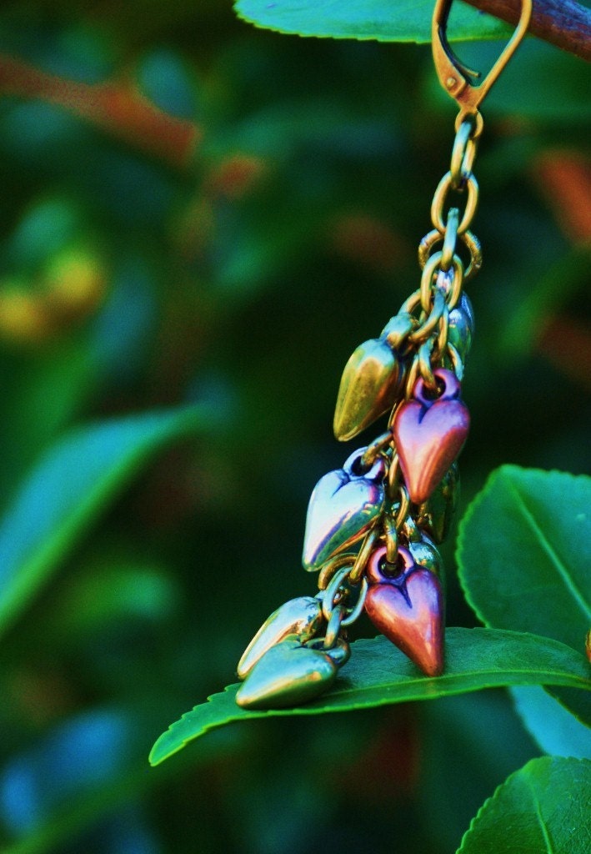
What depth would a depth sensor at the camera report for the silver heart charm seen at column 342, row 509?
about 0.139 m
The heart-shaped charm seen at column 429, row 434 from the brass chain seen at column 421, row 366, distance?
about 0.008 m
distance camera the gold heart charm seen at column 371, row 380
about 0.140 m
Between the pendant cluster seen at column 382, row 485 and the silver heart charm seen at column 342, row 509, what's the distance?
about 0.006 m
